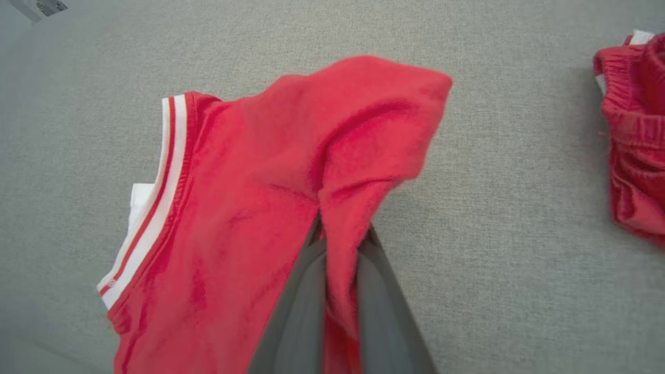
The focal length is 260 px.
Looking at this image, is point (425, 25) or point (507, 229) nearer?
point (507, 229)

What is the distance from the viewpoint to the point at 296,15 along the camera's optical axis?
0.26m

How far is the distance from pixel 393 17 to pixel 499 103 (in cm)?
12.7

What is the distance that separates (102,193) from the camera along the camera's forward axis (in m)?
0.23

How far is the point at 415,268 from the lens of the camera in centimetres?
16.3

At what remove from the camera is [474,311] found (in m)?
0.15

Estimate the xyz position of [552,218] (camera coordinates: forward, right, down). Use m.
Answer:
(0.156, 0.139, 0.021)

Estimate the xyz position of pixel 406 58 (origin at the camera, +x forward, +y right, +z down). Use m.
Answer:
(0.215, 0.064, -0.108)

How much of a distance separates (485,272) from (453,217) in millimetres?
38

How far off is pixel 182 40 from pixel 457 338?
376mm

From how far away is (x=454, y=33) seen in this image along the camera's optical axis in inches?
8.60

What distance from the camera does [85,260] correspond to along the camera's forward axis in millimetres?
214

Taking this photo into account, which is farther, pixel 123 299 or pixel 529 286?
pixel 123 299

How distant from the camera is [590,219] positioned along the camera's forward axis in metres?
0.15

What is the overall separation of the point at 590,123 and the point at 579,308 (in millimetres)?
124

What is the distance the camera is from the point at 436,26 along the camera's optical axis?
8.86 inches

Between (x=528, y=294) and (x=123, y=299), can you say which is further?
(x=123, y=299)

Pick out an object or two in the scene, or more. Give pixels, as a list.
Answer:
- garment (270, 208)
